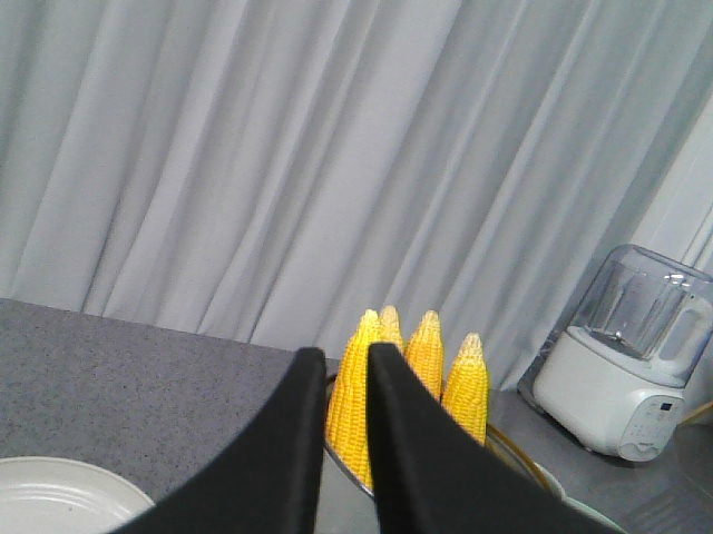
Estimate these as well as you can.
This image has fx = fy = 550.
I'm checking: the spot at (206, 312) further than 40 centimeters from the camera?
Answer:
Yes
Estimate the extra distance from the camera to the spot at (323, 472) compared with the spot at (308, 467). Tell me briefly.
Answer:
Estimated 35.3 centimeters.
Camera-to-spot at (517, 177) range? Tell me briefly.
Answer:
91.7 centimeters.
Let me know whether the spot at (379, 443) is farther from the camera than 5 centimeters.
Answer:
Yes
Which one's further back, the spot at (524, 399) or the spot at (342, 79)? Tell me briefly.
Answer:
The spot at (524, 399).
